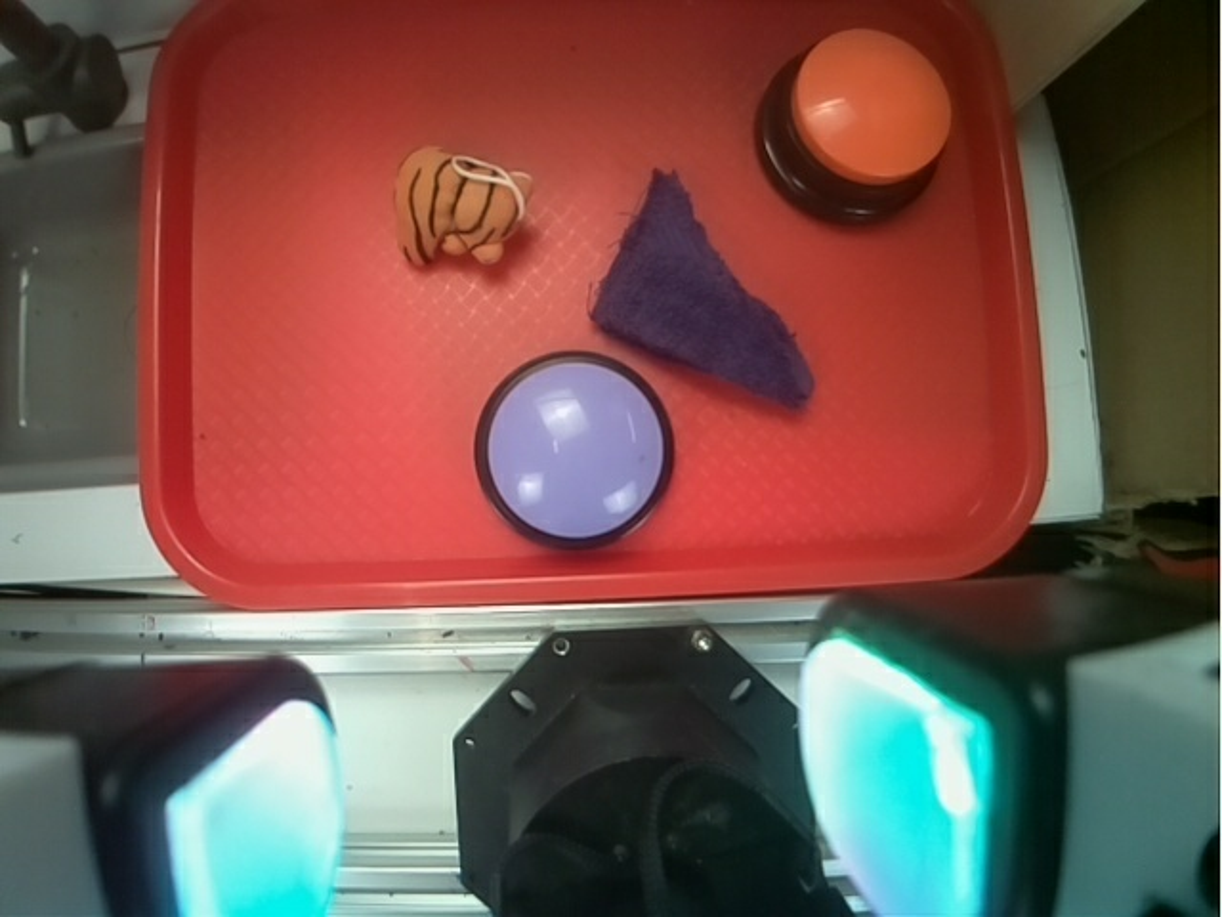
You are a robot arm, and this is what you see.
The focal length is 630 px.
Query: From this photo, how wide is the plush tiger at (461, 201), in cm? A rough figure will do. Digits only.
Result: 6
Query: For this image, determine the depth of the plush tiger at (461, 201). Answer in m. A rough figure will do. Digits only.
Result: 0.27
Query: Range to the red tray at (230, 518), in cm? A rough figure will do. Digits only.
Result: 29
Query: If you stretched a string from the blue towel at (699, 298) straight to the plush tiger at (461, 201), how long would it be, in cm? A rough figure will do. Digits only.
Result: 11
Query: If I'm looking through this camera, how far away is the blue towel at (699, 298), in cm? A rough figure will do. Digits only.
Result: 28
